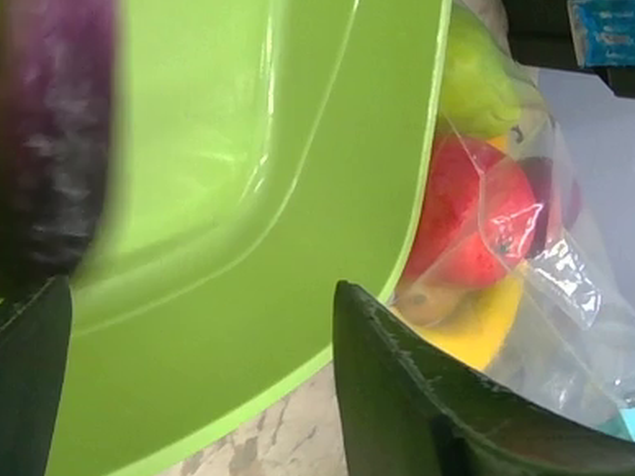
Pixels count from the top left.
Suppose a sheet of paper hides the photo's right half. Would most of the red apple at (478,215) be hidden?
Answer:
yes
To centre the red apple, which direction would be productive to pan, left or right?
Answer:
right
